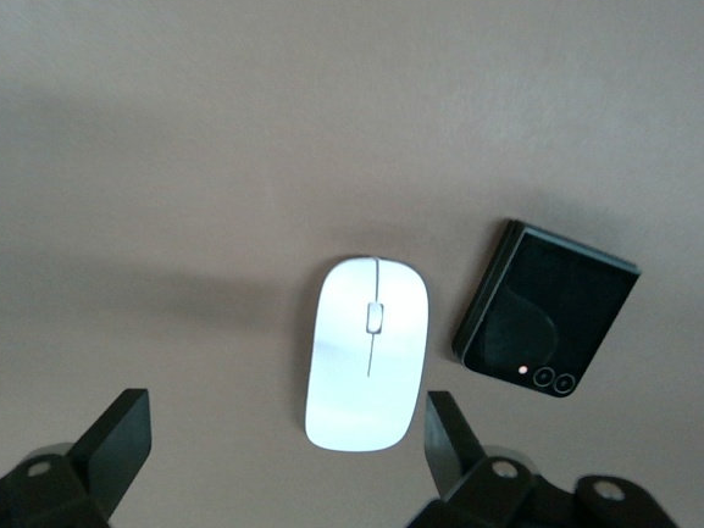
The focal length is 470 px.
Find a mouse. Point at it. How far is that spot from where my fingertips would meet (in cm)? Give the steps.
Where the fingertips would meet: pixel (287, 419), depth ≈ 16.4 cm
Mouse: pixel (371, 311), depth ≈ 23.2 cm
Ahead = object depth - fingertip depth = 23.2 - 16.4 = 6.8 cm
Right of the fingertips ≈ 3.7 cm
Down from the fingertips ≈ -2.8 cm
Total distance = √(ahead² + right² + down²) = √(6.8² + 3.7² + (-2.8)²) = 8.2 cm
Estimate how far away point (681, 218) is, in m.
0.254
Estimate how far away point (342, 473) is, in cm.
27.9
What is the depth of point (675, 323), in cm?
27.0
